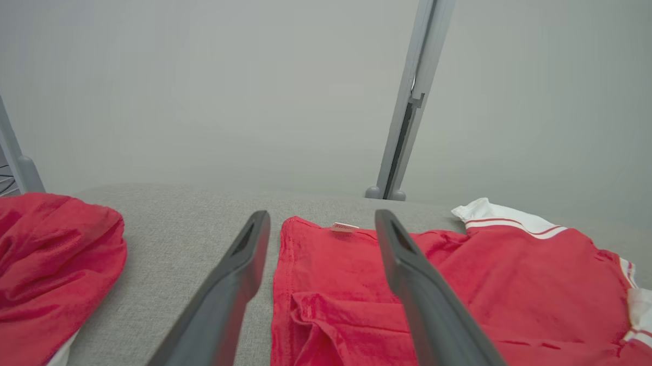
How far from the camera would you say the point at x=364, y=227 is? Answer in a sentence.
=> The camera is separated from the point at x=364, y=227 by 33.6 cm.
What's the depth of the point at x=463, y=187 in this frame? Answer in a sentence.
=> Relative to the camera, the point at x=463, y=187 sits at a depth of 75.7 cm.
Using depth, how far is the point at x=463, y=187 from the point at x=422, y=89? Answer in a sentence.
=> In the real scene, the point at x=463, y=187 and the point at x=422, y=89 are separated by 30.7 cm, point to point.
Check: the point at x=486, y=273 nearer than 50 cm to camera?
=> yes
